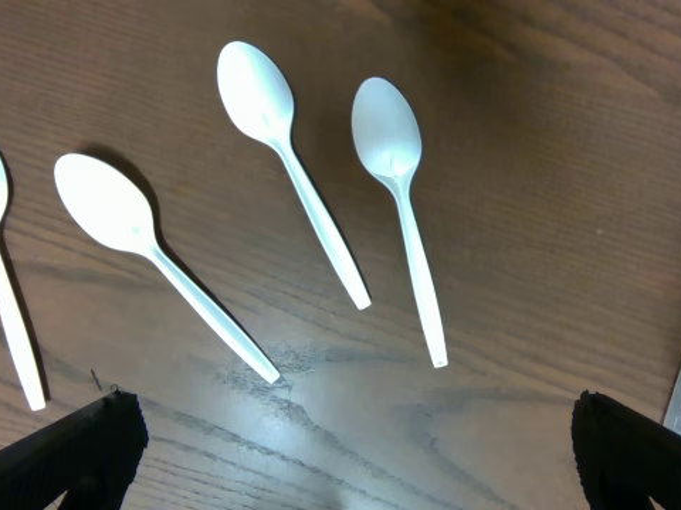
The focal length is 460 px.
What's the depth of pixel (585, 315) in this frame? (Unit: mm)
about 262 mm
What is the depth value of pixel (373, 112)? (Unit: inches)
about 10.3 in
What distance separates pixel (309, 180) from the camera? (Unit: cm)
about 26.4 cm
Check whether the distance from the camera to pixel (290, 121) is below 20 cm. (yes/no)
no
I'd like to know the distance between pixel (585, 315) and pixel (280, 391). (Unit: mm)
about 182 mm
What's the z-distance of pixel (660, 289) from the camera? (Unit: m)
about 0.261 m
